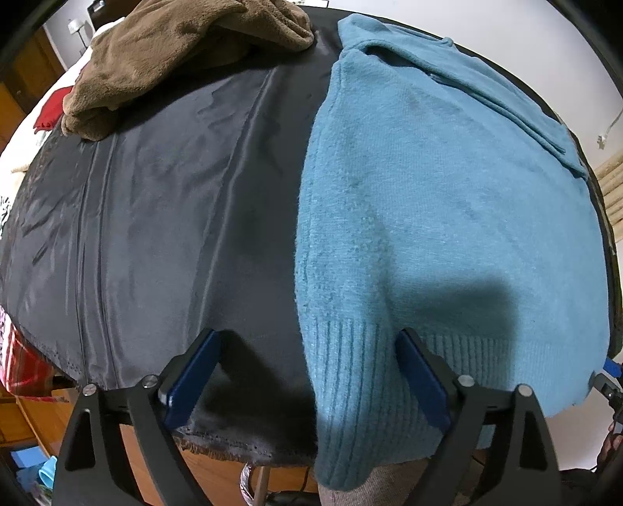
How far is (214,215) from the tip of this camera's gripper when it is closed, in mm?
85

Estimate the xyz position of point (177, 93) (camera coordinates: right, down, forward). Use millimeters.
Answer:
(-134, -174, 171)

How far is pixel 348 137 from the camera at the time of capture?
13.9 cm

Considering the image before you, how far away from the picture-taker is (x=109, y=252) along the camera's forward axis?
0.125 metres

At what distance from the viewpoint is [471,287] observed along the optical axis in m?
0.123

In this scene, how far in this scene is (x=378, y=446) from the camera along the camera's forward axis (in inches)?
3.55

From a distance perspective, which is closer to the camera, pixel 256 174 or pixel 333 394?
pixel 333 394

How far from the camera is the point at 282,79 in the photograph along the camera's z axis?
176 mm

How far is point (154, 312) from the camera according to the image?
4.64 inches

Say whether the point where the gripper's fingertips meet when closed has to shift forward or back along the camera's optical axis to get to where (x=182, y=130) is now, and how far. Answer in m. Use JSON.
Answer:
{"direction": "forward", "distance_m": 0.024}

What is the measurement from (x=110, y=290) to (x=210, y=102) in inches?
6.93

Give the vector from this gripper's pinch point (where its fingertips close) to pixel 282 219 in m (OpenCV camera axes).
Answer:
(-0.014, -0.059, 0.005)

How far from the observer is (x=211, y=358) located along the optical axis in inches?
3.89

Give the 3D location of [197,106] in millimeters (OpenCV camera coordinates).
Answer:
(-100, -141, 164)

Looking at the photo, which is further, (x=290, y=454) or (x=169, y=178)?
(x=169, y=178)

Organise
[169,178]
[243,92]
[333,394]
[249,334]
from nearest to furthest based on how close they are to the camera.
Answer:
1. [333,394]
2. [249,334]
3. [169,178]
4. [243,92]

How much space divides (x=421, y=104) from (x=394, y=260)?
158 millimetres

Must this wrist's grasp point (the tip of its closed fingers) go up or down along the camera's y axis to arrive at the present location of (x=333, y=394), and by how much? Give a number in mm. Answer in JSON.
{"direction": "down", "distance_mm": 25}

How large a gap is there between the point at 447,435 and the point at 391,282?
0.085 metres

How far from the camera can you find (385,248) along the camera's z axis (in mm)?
125

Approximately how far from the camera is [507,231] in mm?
139

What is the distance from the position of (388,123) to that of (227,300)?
0.547 ft

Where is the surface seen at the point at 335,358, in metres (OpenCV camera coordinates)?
(0.013, 0.043, 0.102)

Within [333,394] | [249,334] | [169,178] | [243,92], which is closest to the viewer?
[333,394]

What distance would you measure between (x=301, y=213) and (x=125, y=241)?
0.399 feet

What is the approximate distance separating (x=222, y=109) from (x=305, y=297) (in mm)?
171

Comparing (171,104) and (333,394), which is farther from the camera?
(171,104)
